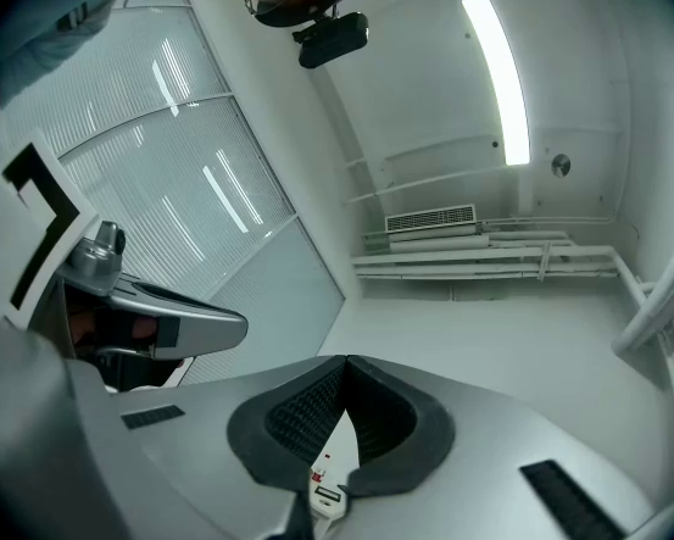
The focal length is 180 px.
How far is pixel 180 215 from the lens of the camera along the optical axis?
772 mm

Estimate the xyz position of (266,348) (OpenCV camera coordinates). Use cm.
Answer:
(-49.5, 54.4, 120.0)

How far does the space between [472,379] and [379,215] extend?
7.588 feet

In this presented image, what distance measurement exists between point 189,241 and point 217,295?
32.6 centimetres

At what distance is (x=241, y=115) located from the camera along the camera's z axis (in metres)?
0.986

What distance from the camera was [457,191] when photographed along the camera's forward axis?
1901 mm

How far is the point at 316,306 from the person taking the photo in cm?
168.4

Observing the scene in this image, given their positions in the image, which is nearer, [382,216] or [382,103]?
[382,103]

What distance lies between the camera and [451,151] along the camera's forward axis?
1651 millimetres

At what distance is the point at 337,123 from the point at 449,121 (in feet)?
4.401

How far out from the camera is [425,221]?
184.0 cm

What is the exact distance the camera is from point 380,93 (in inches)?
59.27

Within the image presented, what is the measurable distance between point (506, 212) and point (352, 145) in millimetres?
2149

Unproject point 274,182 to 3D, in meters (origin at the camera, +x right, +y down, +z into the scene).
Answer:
(-0.479, -0.664, 1.289)

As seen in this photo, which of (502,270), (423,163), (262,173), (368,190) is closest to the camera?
(262,173)

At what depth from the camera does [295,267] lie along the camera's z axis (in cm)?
147.3

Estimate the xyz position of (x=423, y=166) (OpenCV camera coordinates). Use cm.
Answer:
(104.8, -126.5, 192.3)

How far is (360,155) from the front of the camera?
215.7 centimetres

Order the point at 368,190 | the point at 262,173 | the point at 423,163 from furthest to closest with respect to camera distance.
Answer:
the point at 368,190 → the point at 423,163 → the point at 262,173

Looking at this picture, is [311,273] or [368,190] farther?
[368,190]

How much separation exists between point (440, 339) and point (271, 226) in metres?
1.734

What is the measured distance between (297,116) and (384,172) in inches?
49.23

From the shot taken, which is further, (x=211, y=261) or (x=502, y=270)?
(x=502, y=270)
